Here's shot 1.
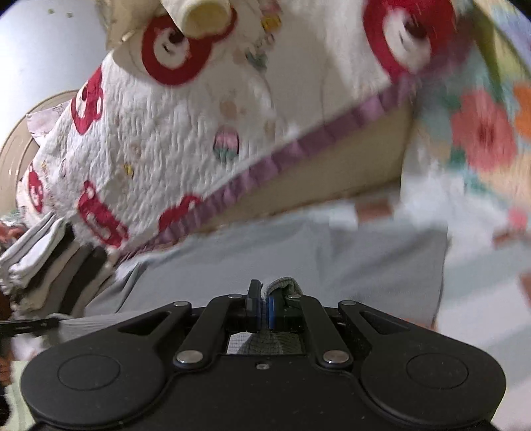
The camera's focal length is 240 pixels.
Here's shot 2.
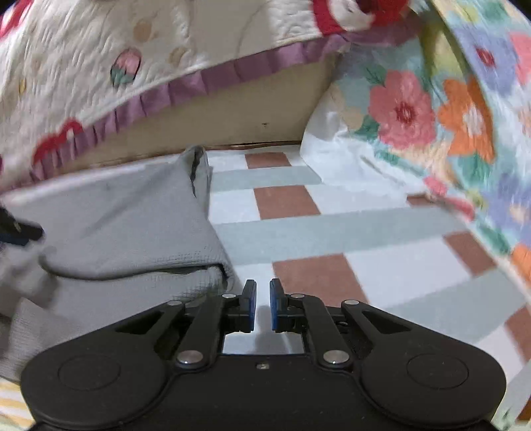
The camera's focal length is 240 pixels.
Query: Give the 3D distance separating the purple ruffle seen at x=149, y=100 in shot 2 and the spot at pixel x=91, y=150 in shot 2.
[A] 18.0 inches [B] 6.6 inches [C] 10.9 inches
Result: [B]
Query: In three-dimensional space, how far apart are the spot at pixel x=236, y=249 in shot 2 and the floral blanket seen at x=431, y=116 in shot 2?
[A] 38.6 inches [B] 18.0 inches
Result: [B]
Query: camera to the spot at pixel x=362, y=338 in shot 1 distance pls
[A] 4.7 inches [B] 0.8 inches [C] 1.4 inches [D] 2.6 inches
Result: [D]
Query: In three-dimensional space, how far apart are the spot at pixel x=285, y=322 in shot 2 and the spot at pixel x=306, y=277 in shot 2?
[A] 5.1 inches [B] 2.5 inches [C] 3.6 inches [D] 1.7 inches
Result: [A]
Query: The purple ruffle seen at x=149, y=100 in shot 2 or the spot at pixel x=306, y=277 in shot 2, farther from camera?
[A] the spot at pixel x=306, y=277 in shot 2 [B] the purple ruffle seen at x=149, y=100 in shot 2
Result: [B]
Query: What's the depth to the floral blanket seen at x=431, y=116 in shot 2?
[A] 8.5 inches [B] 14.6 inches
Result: [B]
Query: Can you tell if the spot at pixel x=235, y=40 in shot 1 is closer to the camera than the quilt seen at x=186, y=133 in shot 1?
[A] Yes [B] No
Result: [A]
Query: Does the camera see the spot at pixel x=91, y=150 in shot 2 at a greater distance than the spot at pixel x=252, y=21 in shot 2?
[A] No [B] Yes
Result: [B]
